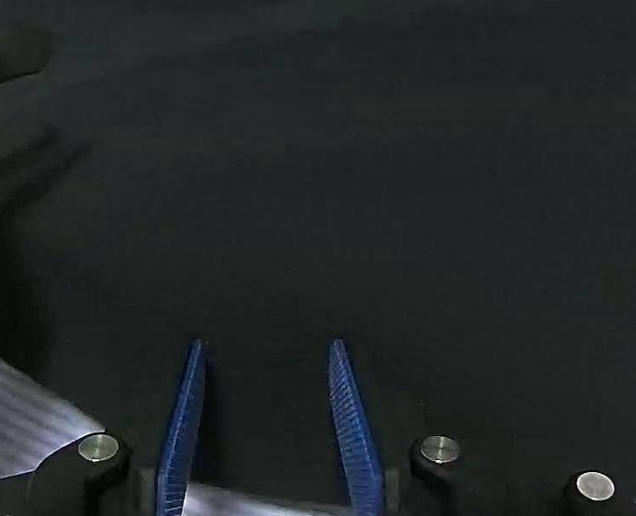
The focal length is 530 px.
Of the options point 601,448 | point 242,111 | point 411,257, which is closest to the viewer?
point 601,448

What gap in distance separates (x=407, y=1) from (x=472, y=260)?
96 millimetres

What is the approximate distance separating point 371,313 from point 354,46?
0.293 ft

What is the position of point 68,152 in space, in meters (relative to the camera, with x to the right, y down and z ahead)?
(-0.089, -0.036, 0.174)

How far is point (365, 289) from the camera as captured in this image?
136mm

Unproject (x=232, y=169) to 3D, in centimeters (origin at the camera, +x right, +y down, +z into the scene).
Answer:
(-2.5, -2.6, 15.6)

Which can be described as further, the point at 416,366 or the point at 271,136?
the point at 271,136

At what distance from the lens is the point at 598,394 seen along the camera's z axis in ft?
0.379

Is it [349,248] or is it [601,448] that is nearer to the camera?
[601,448]

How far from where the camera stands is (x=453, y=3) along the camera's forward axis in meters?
0.166

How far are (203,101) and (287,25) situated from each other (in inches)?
1.62

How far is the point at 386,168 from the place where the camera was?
14.8 centimetres

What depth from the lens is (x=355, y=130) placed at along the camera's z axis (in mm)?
154

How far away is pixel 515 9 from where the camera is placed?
162 mm

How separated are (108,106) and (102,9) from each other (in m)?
0.063

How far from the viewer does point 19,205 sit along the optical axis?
0.555ft

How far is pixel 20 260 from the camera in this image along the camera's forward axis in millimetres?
161

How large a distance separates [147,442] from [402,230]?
3.34 inches

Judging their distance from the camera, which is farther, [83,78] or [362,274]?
[83,78]

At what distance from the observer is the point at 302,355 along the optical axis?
5.25 inches

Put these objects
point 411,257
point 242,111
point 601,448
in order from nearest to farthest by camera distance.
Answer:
point 601,448
point 411,257
point 242,111

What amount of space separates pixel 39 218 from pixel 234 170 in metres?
0.072

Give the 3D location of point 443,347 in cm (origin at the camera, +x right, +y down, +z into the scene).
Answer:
(3.1, 2.2, 12.7)
